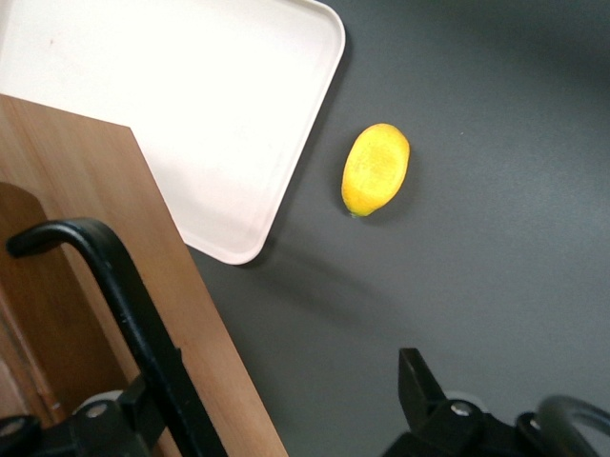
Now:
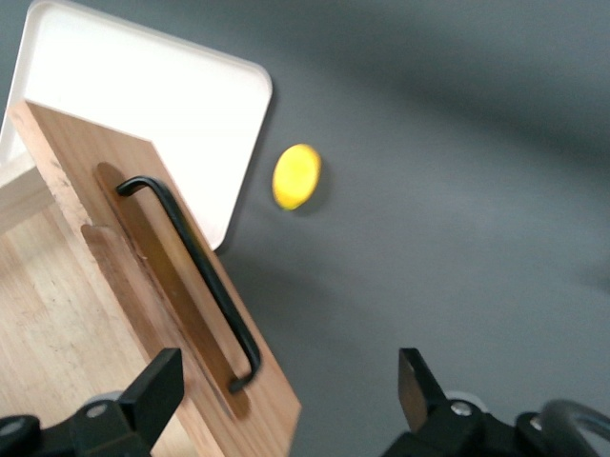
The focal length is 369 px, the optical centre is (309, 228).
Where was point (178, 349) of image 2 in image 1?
on the gripper
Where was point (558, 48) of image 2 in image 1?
out of view
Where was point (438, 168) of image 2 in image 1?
[578, 170]
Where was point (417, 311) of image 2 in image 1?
[522, 365]
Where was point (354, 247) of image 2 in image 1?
[441, 271]
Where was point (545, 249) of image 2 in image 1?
out of view
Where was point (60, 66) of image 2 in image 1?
out of view
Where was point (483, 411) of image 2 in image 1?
on the gripper
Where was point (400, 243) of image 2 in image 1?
[508, 271]
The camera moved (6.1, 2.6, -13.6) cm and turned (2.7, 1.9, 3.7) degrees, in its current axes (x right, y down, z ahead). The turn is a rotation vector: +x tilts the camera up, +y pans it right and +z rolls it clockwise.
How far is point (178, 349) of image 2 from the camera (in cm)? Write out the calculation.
In image 1: it moves with the camera, so can't triangulate
Depth by eye ~ 13.7 cm
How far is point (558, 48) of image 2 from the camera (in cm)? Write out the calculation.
In image 1: out of view, so can't triangulate
Depth by eye ~ 44.3 cm
